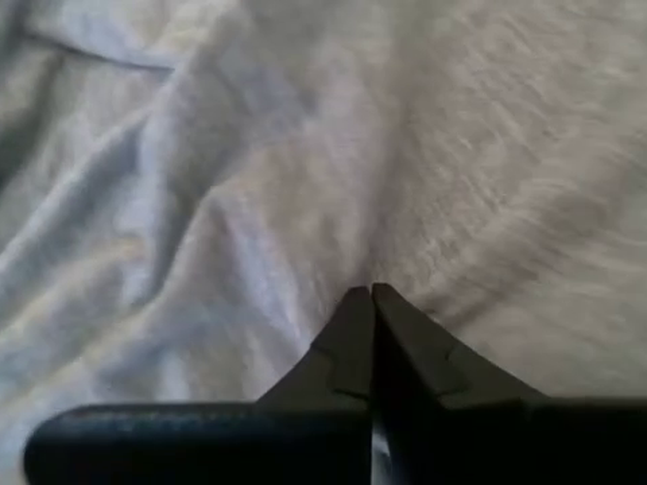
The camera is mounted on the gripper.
Q1. I want to know how far pixel (516, 171) is from the camera. Reply in plain English.
A1. Pixel (516, 171) has a depth from the camera of 102 millimetres.

Q2. Distance of pixel (542, 240) from camera < 40 millimetres? Reply YES or NO.
A2. NO.

Q3. Pixel (516, 171) is how far from pixel (65, 197)? Reply in plain English.
A3. Pixel (65, 197) and pixel (516, 171) are 116 millimetres apart.

Q4. What distance separates pixel (204, 116) from the camera? Reply in plain English.
A4. The camera's distance to pixel (204, 116) comes out to 113 millimetres.

Q5. Has pixel (538, 78) got more than 200 millimetres of space between it and the camera? Reply YES or NO.
A5. NO.

Q6. Measure how far pixel (542, 240) and pixel (620, 173) are from each other. Reply in plain English.
A6. The segment joining pixel (542, 240) and pixel (620, 173) has a length of 23 millimetres.

Q7. How far away does pixel (202, 144) sit from the point where this was shot? Reply in plain English.
A7. The estimated depth of pixel (202, 144) from the camera is 113 millimetres.

Q8. Pixel (204, 116) from pixel (538, 78), distance? Reply in plain English.
A8. Measured point to point, pixel (204, 116) and pixel (538, 78) are 85 millimetres apart.

